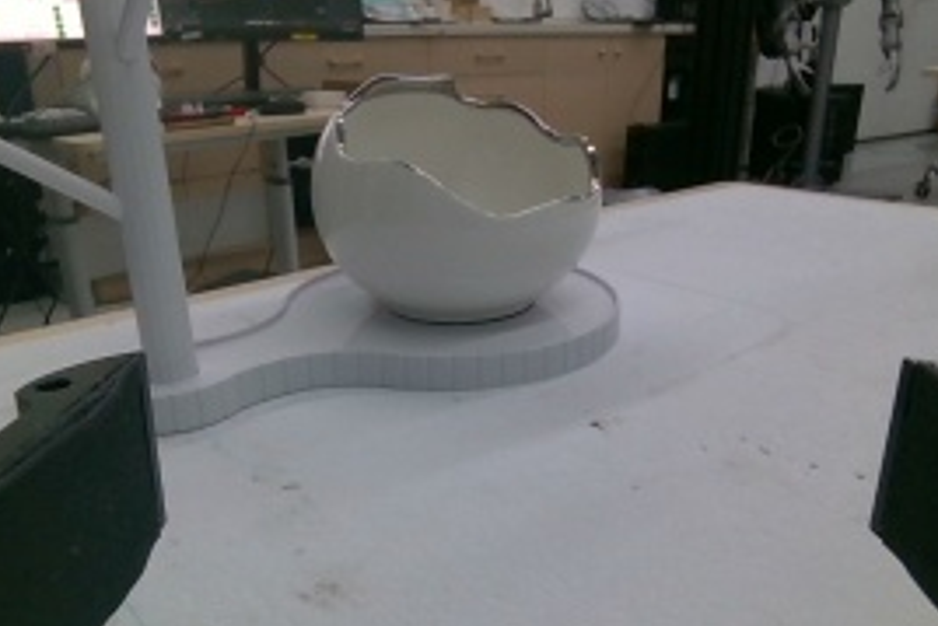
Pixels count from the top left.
1. Does the white eggshell-shaped bowl at (453, 236) fit in 8 cm of space side to side? (Y/N)
N
